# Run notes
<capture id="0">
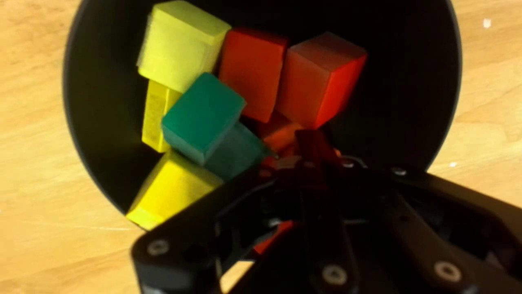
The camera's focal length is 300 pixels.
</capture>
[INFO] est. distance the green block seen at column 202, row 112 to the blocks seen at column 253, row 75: 3.5 cm.
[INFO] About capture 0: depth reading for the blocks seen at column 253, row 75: 15.6 cm.
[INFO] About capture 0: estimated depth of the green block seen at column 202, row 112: 14.2 cm.
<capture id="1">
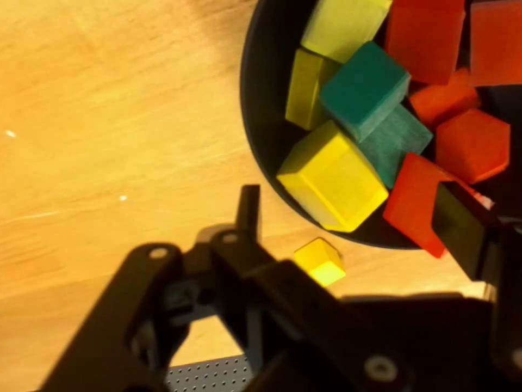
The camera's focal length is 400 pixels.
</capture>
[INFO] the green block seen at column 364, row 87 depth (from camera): 18.2 cm.
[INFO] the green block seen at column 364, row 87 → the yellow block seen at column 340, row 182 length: 4.5 cm.
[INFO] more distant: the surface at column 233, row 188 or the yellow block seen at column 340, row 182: The surface at column 233, row 188.
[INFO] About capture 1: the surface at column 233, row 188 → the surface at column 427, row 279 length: 16.1 cm.
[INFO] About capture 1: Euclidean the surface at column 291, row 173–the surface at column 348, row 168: 2.8 cm.
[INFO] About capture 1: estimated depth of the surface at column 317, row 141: 19.4 cm.
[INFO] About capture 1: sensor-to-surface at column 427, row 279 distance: 29.3 cm.
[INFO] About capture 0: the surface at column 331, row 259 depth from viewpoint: 7.2 cm.
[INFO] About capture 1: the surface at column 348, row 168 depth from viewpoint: 18.7 cm.
